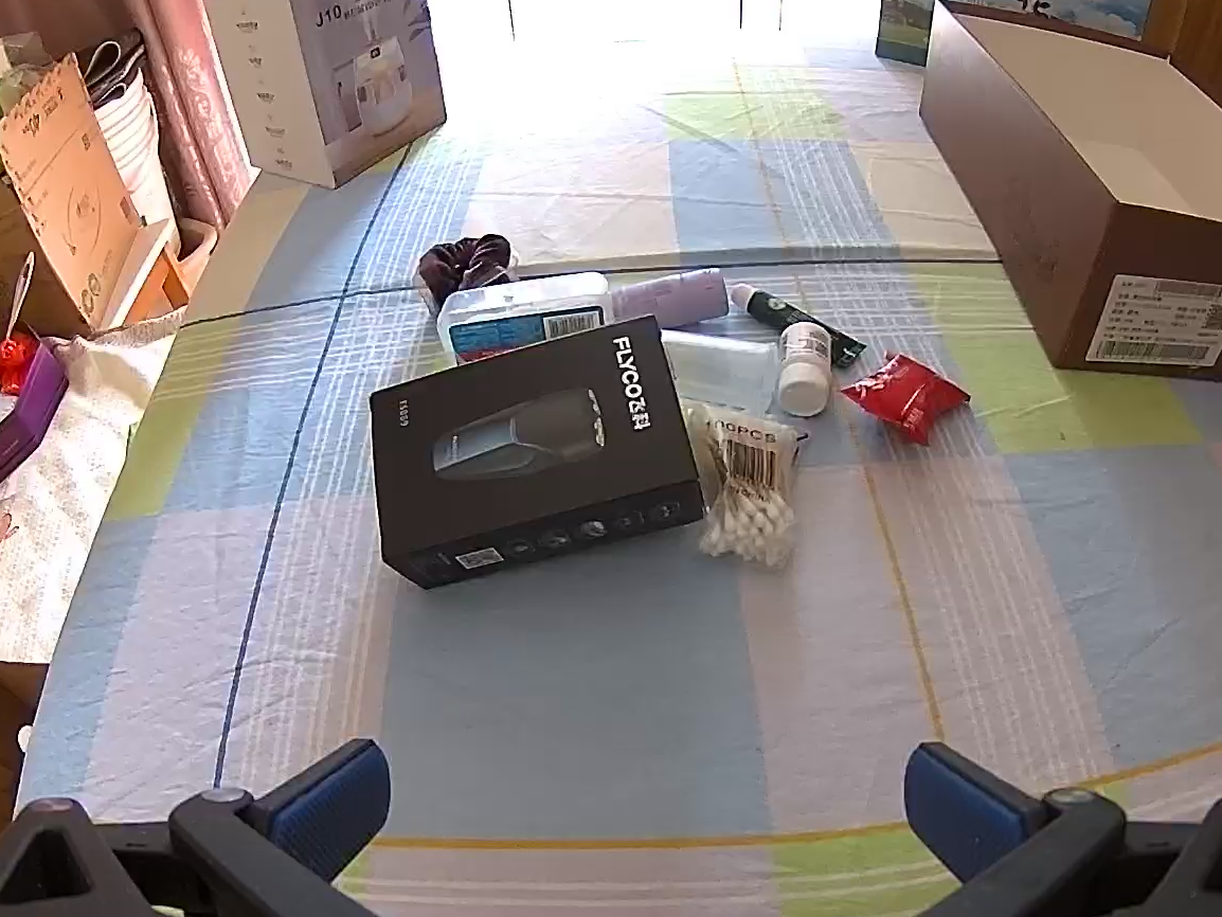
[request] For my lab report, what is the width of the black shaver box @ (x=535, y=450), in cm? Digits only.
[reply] 8.6
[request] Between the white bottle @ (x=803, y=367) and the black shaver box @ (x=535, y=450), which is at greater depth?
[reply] white bottle
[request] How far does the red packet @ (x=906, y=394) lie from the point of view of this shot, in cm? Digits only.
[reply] 36.6
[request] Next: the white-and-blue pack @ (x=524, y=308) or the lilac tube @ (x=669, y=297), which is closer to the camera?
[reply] white-and-blue pack
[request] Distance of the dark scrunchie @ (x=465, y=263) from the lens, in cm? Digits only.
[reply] 44.4
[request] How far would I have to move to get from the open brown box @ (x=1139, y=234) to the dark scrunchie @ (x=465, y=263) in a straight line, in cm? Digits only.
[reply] 38.2
